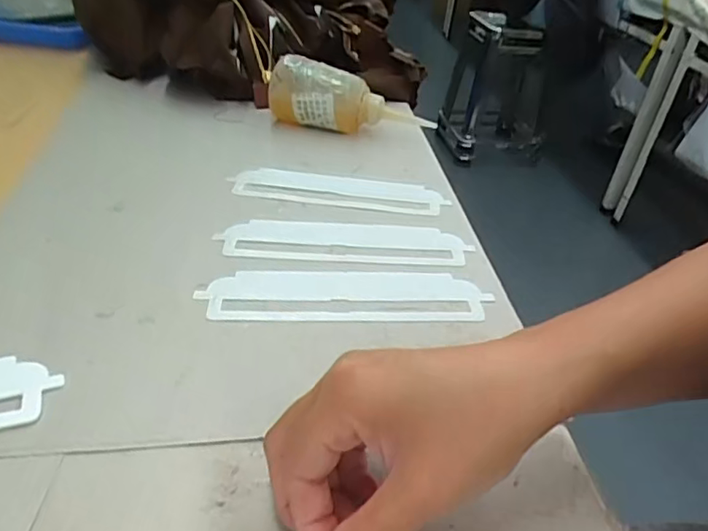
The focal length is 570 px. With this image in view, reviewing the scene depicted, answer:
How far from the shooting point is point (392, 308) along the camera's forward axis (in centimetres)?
37.0

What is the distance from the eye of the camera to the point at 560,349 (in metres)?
0.226

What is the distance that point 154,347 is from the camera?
329 millimetres

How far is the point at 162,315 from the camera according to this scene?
1.148 ft

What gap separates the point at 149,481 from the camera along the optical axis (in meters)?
0.263

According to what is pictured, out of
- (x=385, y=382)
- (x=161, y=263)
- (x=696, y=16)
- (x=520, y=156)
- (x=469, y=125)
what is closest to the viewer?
(x=385, y=382)

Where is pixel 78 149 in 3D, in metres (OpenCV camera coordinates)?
(-0.245, -0.103, 0.505)

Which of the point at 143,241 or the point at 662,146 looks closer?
the point at 143,241

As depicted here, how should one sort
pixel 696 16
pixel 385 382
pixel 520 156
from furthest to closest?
pixel 520 156 > pixel 696 16 > pixel 385 382

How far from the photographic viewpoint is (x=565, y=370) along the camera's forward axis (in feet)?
0.709

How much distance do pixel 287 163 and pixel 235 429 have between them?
299 millimetres

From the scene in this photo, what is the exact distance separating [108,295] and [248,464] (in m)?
0.157

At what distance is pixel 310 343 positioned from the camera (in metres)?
0.342

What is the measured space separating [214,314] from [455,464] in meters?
0.202

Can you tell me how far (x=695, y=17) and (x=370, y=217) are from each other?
1.564 metres

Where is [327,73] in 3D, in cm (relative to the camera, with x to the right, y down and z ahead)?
(-2.7, -19.2, 56.8)

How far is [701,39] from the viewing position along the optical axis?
1.522 meters

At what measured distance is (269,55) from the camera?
605 millimetres

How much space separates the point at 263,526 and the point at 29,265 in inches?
10.35

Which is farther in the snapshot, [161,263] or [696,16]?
[696,16]

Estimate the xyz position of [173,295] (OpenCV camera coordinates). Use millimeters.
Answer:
(-116, 19, 367)

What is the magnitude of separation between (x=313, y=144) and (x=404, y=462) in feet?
1.370
